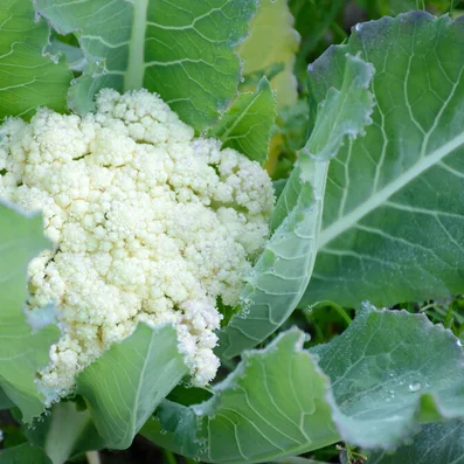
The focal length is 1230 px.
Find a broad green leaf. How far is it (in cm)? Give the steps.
Position in the image: (298, 215)
Edges: (233, 355), (361, 61)
Apparent span = sqrt((361 - 233)^2 + (355 - 61)^2) = 321 px
True span ≈ 16.5 cm
Distance = focal length * true span / apparent span = 1230 * 16.5 / 321 = 63.2 cm
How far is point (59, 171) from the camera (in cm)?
67.4
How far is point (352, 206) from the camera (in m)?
0.750
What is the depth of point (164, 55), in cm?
72.3
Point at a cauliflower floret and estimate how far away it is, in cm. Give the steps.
Position in the image: (131, 224)
Edges: (33, 117), (217, 367)
Apparent span = sqrt((217 - 33)^2 + (367 - 117)^2) = 310 px
True span ≈ 17.0 cm
Distance = focal length * true span / apparent span = 1230 * 17.0 / 310 = 67.5 cm
